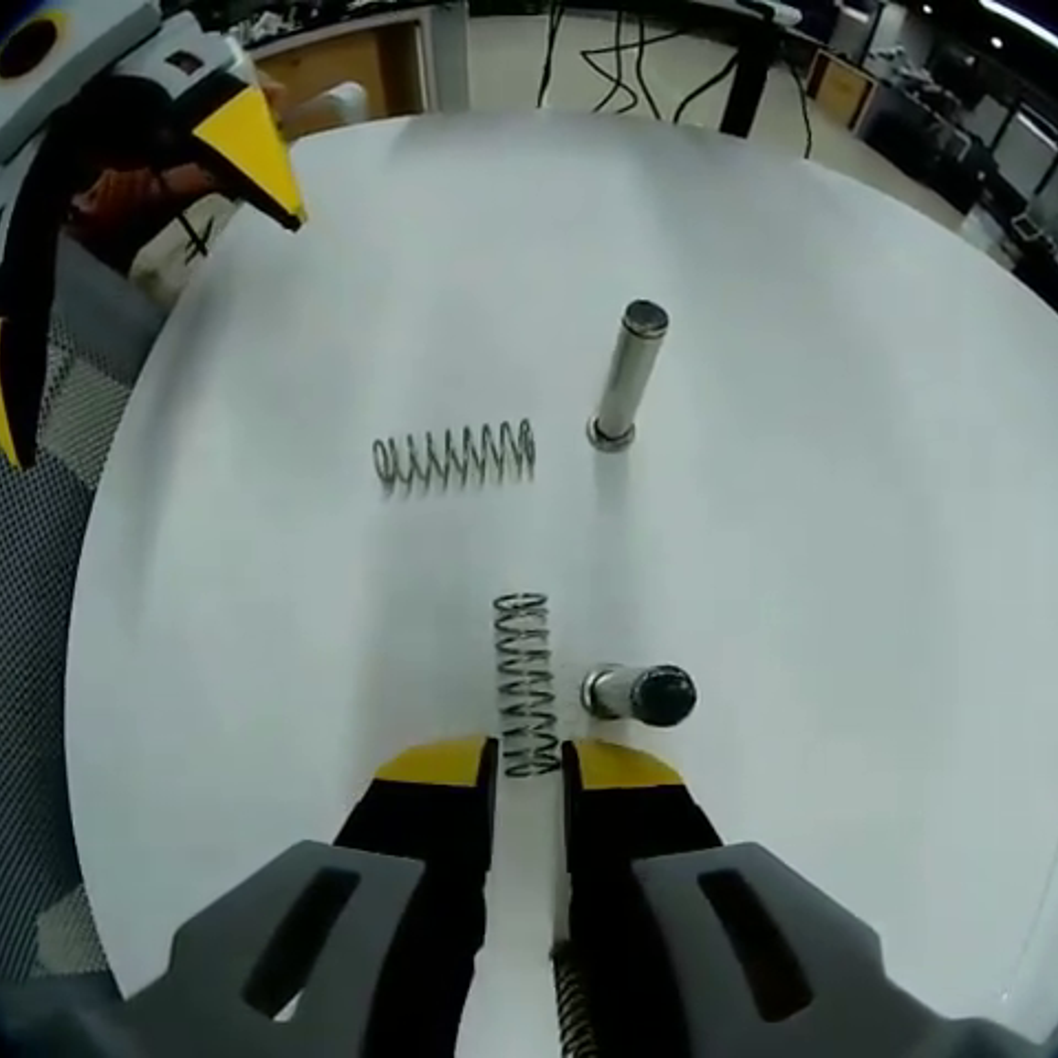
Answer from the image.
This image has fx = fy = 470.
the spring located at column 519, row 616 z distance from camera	14 cm
